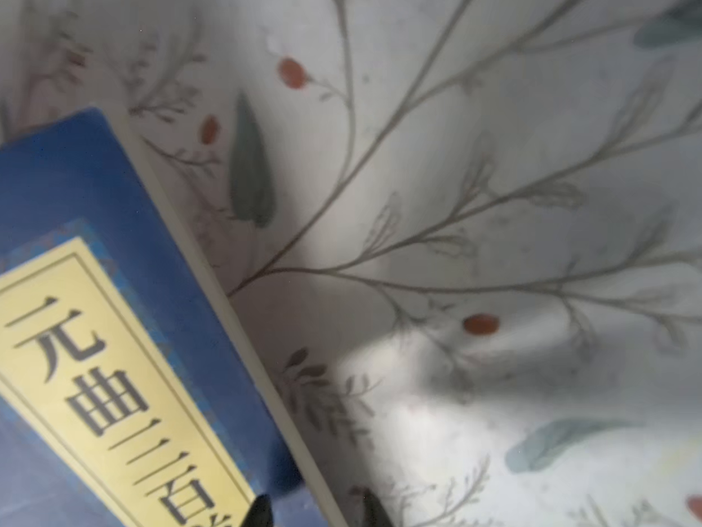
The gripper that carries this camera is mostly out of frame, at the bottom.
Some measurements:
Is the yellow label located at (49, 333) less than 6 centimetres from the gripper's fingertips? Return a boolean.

false

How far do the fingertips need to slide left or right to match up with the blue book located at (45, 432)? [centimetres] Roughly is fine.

I'd say 6 centimetres left.

